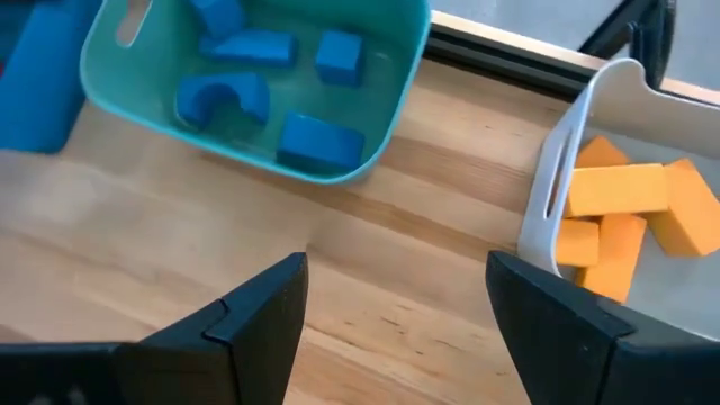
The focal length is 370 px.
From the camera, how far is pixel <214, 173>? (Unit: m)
0.302 meters.
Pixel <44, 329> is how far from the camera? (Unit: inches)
11.4 inches.
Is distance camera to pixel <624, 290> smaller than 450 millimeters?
Yes.
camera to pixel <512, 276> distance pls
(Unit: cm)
8.9 centimeters.
